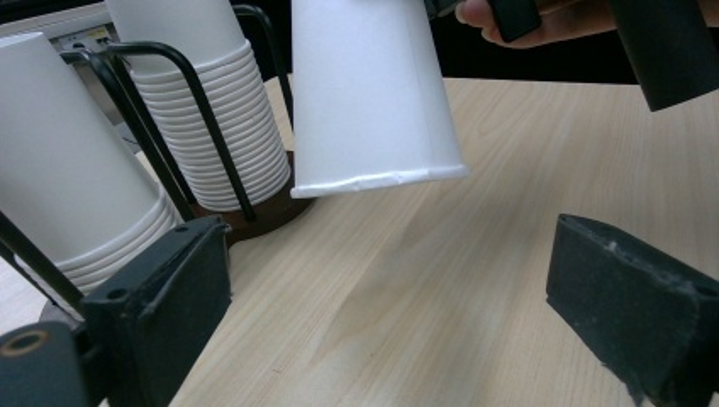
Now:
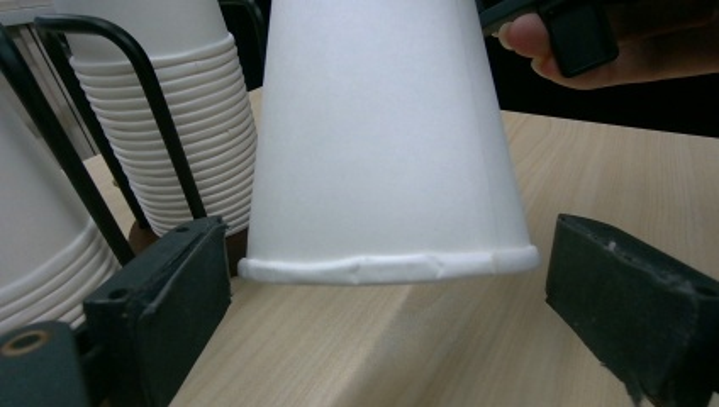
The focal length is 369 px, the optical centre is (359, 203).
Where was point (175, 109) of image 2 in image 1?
[214, 103]
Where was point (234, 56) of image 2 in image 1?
[252, 58]
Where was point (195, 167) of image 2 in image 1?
[232, 147]
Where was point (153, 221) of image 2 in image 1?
[199, 195]
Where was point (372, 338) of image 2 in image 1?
[377, 265]
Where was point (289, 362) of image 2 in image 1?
[316, 285]
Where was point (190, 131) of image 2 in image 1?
[226, 119]
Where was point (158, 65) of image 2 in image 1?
[199, 71]
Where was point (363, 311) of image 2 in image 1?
[370, 248]
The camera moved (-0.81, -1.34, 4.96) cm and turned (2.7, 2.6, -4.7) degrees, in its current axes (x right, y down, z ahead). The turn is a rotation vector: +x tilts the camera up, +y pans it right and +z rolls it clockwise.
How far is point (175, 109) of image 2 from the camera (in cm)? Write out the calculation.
In image 1: (214, 103)
Lens distortion: small
Without the rotation = (214, 103) rotated by (-2.7, -2.6, 4.7) degrees = (204, 108)
Parallax in x = 204 − 175 = 29 px
Pixels from centre = 204 − 359 = -155 px
Depth = (focal length × move right − pixels from centre × move ahead) ÷ parallax = (369 × (-0.81) − (-155) × 4.96) ÷ 29 = (-298.89 − (-768.8)) ÷ 29 = 469.91 ÷ 29 = 16.2 cm
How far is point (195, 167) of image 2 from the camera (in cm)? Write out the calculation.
In image 1: (232, 147)
Lens distortion: small
Without the rotation = (232, 147) rotated by (-2.7, -2.6, 4.7) degrees = (218, 153)
Parallax in x = 218 − 195 = 23 px
Pixels from centre = 218 − 359 = -141 px
Depth = (focal length × move right − pixels from centre × move ahead) ÷ parallax = (369 × (-0.81) − (-141) × 4.96) ÷ 23 = (-298.89 − (-699.36)) ÷ 23 = 400.47 ÷ 23 = 17.4 cm
